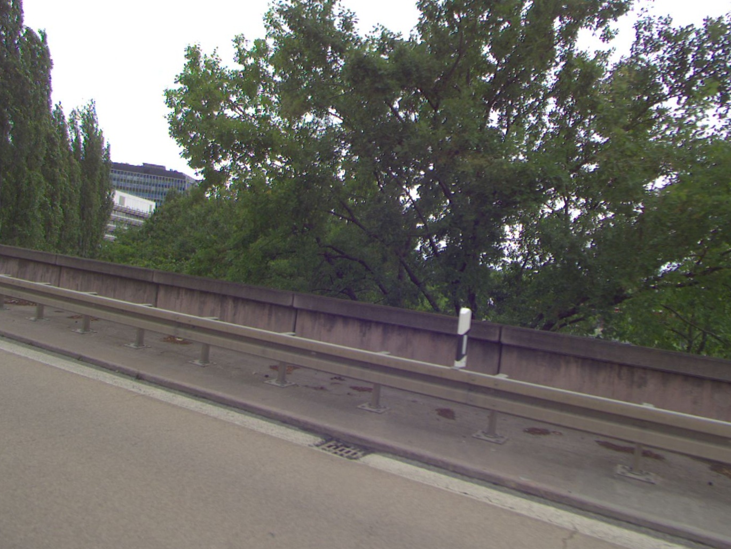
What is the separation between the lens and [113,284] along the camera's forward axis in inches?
388

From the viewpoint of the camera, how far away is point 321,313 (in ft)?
24.3

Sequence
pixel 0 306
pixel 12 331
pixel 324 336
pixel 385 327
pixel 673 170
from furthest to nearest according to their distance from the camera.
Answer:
pixel 0 306 > pixel 12 331 > pixel 324 336 > pixel 385 327 > pixel 673 170

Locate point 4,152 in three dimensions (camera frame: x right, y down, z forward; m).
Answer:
(-16.11, -5.27, 24.36)

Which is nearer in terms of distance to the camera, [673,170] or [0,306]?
[673,170]

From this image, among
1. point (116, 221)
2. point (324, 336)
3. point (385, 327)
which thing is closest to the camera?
point (385, 327)

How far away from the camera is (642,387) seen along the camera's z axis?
5.40 meters

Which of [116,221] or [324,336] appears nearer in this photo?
[324,336]

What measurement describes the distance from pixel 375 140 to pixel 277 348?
3.07m

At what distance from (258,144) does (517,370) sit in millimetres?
6562

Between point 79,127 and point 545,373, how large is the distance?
60957 mm

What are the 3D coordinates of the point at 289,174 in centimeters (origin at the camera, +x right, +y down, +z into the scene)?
(-123, -158, 868)

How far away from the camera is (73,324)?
9.16 metres

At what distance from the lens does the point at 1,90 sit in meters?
23.7

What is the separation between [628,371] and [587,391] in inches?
18.9

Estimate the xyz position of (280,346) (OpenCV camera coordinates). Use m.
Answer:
(-0.97, 0.80, 6.12)

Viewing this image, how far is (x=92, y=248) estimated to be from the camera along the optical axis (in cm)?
5707

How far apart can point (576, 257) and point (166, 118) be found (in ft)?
27.9

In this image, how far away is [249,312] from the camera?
8082 mm

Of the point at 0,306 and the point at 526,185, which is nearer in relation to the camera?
the point at 526,185

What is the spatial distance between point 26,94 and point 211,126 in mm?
18584

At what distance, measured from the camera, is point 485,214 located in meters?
7.15

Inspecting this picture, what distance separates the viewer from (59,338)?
8020mm
